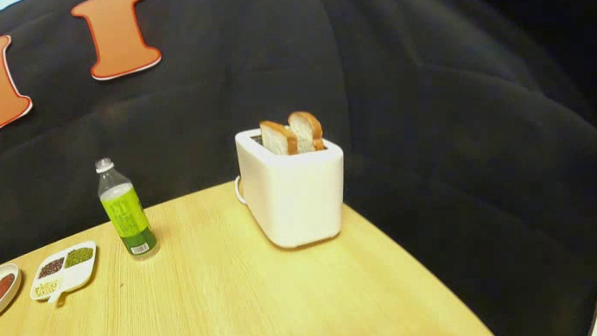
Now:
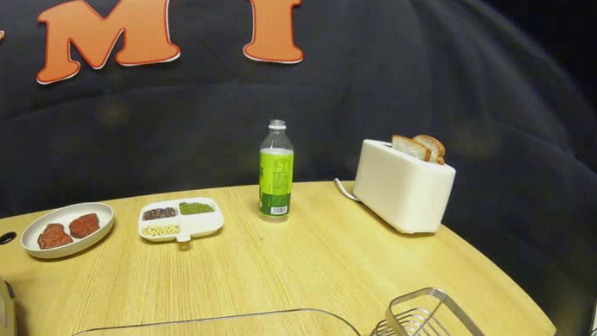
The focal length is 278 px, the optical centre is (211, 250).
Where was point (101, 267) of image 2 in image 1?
[8, 328]
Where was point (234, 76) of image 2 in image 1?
[93, 104]
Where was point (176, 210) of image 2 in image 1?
[64, 261]
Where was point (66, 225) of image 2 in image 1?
out of view
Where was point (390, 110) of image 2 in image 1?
[287, 80]
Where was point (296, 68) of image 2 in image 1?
[157, 71]
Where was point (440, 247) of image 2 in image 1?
[338, 257]
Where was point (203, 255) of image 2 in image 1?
[70, 311]
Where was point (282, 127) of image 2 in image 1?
[108, 167]
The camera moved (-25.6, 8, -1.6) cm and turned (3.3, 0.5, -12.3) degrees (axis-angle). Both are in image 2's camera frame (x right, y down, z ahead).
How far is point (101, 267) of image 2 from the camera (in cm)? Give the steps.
Match in image 1: (8, 328)
Lens distortion: too large to triangulate
Depth by eye ≈ 42.0 cm
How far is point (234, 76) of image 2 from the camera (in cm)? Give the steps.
Match in image 1: (93, 104)
Lens distortion: too large to triangulate
Depth by eye ≈ 55.7 cm
